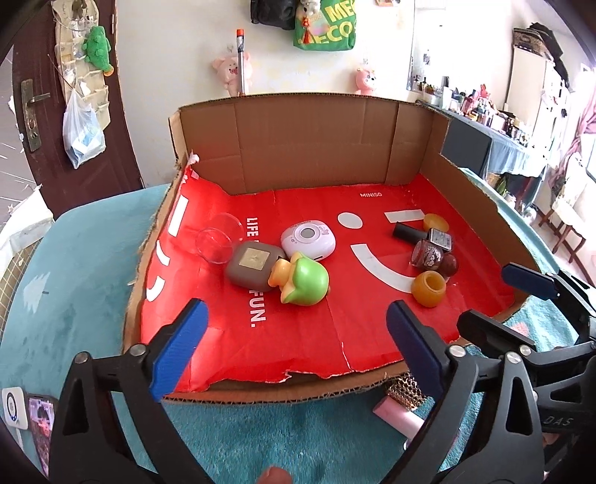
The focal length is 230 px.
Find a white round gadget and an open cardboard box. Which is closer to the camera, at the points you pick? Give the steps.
White round gadget: pixel (307, 242), depth ~ 21.5 cm
Open cardboard box: pixel (298, 156), depth ~ 29.2 cm
Compare the depths: 21.5 < 29.2
Closer: white round gadget
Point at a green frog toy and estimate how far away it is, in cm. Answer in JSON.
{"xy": [307, 285], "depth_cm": 17.5}
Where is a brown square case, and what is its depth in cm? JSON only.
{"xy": [255, 264], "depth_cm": 20.2}
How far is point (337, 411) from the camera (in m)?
0.13
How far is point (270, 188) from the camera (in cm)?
31.9
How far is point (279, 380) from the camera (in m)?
0.13
